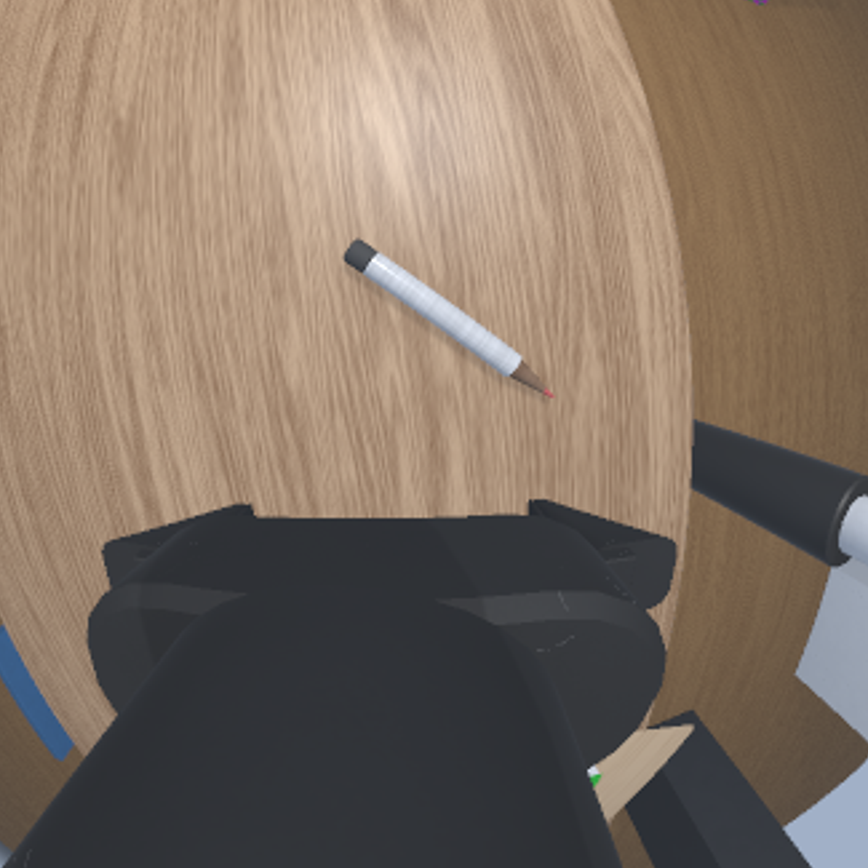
* **the marker at (442, 313) offset from the gripper tips along pointing direction:** 7 centimetres.
* **the surface at (583, 145) offset from the gripper tips along pointing direction:** 9 centimetres.
* **the surface at (757, 468) offset from the gripper tips along pointing direction:** 21 centimetres.
